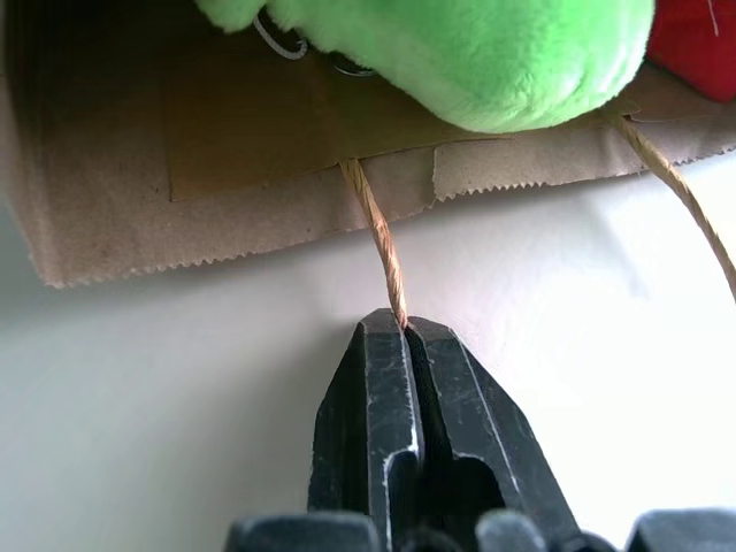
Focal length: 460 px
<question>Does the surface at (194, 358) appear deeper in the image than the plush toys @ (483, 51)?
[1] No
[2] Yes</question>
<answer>[2]</answer>
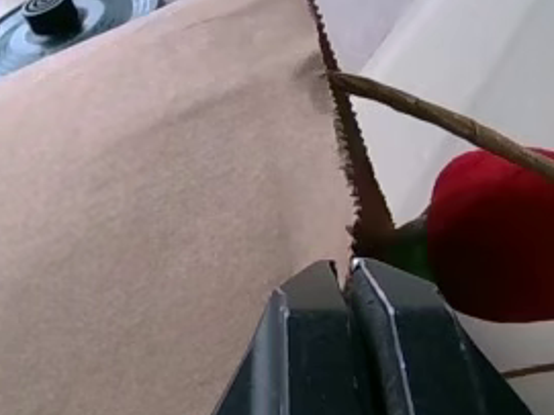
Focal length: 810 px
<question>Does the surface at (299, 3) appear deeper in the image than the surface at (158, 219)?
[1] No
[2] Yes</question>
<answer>[2]</answer>
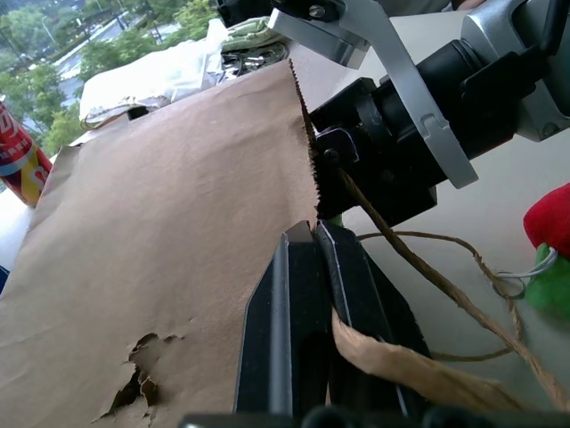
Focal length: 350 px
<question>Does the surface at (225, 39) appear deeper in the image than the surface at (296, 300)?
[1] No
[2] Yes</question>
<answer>[2]</answer>
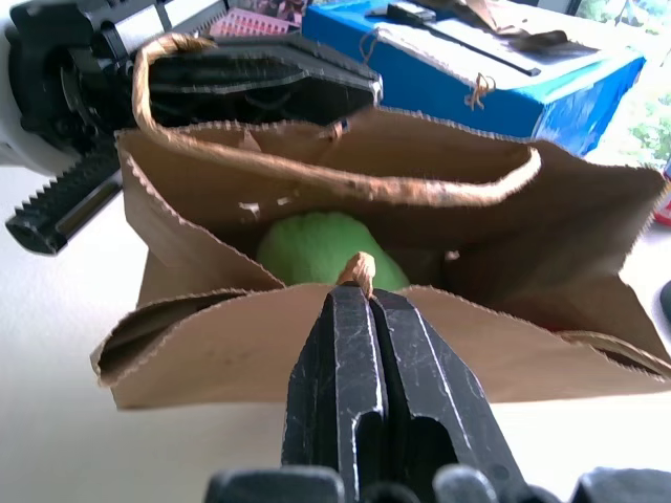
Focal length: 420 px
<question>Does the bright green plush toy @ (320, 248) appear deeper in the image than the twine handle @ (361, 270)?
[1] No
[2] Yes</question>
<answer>[2]</answer>
